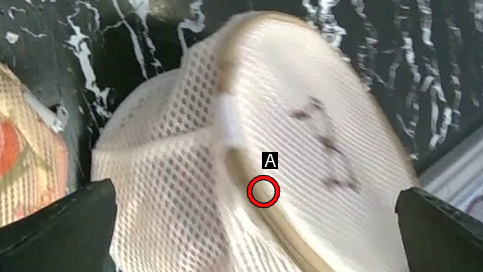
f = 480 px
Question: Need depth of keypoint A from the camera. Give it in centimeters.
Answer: 20.6 cm

